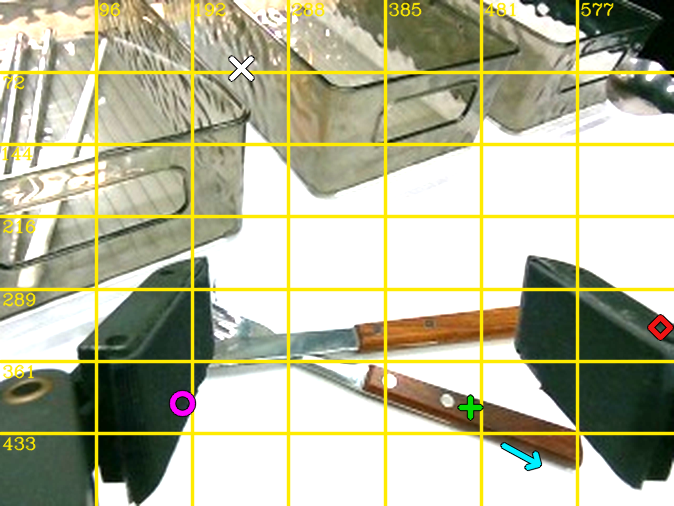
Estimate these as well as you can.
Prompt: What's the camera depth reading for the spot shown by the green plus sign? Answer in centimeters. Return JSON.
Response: {"estimate_cm": 20.0}

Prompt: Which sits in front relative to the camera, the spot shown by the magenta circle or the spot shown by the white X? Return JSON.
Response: {"estimate": "spot shown by the magenta circle"}

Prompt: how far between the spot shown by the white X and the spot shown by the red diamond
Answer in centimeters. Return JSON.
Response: {"estimate_cm": 29.8}

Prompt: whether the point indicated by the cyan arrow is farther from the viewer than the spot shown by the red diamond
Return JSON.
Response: {"estimate": true}

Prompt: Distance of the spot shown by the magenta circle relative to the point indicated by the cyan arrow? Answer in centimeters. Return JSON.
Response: {"estimate_cm": 17.7}

